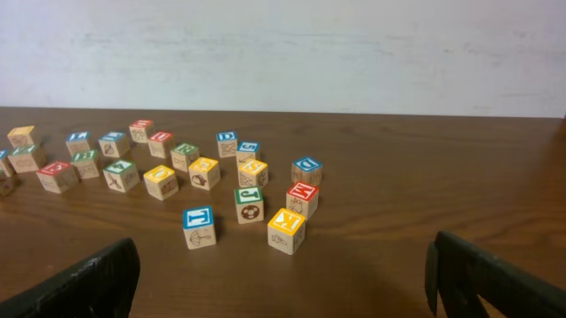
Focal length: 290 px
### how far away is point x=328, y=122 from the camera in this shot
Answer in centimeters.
about 57.4 cm

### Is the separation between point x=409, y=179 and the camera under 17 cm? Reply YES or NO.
NO

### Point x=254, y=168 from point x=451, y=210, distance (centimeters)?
about 25.2 cm

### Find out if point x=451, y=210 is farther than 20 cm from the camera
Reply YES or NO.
YES

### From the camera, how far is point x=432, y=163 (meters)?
about 0.445 m

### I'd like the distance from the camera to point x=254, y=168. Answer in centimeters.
about 38.0 cm

